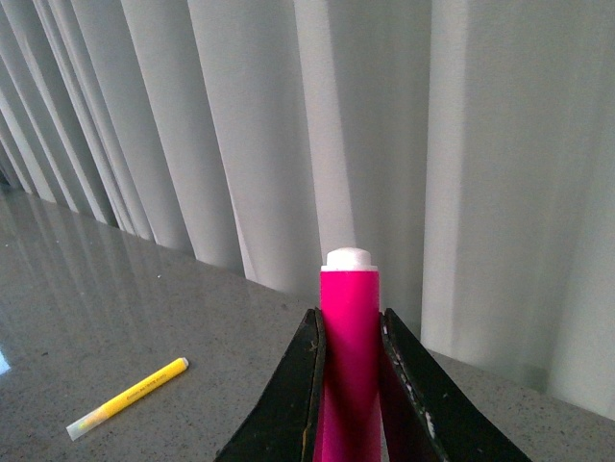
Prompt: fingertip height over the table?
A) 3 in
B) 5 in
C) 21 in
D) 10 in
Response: D

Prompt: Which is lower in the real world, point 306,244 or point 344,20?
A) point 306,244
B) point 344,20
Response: A

